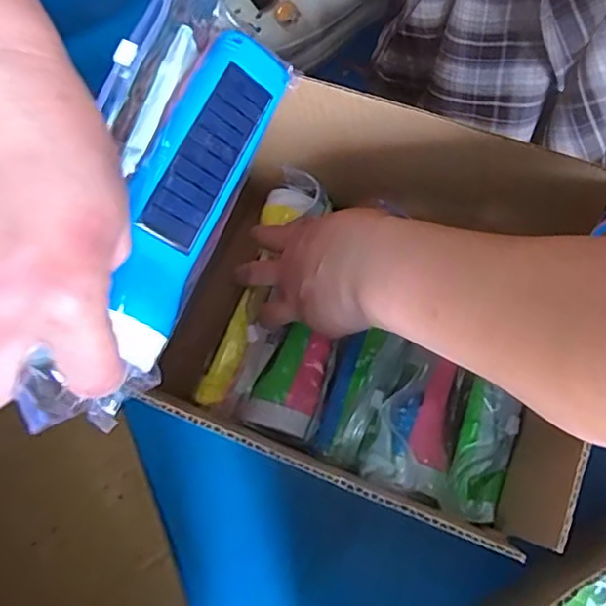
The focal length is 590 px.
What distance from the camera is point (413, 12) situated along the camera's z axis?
1.223 ft

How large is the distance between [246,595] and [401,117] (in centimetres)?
31.1

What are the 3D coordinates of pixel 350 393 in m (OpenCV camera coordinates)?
(0.035, 0.056, 0.402)

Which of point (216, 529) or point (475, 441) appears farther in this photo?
point (216, 529)

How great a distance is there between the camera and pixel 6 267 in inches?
7.56

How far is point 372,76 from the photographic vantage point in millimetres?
474

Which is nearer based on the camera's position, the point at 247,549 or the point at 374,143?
the point at 374,143

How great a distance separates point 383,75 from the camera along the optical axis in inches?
17.44

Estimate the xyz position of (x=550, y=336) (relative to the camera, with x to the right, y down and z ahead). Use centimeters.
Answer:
(8.7, 1.1, 19.9)

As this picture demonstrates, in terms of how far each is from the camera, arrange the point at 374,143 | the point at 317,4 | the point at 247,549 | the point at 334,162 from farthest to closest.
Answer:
the point at 317,4 → the point at 247,549 → the point at 334,162 → the point at 374,143

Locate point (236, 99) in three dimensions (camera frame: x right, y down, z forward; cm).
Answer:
(-3.1, -10.1, 28.7)

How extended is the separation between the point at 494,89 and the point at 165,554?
373mm

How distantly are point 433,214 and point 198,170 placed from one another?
0.581 feet

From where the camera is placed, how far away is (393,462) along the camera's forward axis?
1.209 ft

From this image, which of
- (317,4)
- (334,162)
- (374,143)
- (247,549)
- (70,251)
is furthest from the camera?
(317,4)

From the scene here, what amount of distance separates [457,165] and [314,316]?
122mm

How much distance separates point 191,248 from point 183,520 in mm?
230

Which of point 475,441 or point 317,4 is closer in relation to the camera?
point 475,441

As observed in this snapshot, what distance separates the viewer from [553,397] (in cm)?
20.5

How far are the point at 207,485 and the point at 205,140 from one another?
257 mm

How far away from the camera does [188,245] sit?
0.278m

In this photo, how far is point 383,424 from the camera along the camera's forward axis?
375 mm

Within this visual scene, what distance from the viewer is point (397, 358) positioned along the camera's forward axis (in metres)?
0.398
